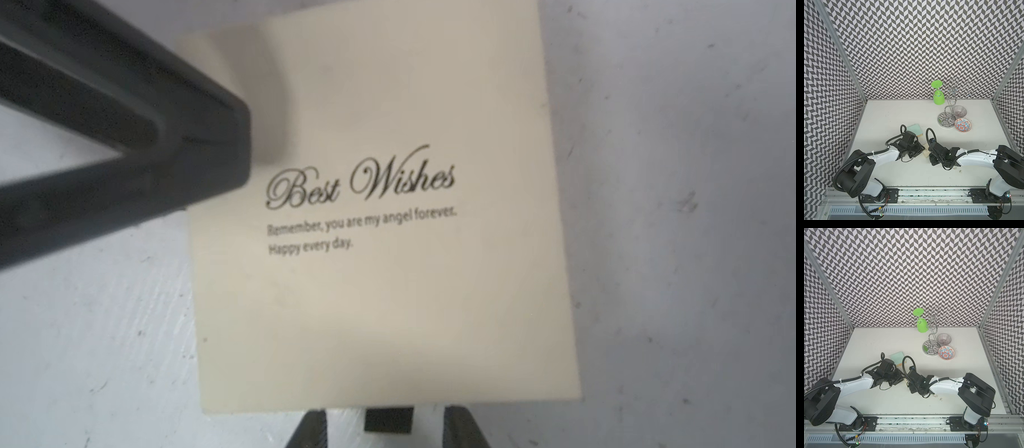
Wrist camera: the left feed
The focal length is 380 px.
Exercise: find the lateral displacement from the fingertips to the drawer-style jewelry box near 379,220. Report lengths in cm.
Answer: 0.3 cm right
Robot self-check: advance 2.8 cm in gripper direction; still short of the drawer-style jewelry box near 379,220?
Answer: No
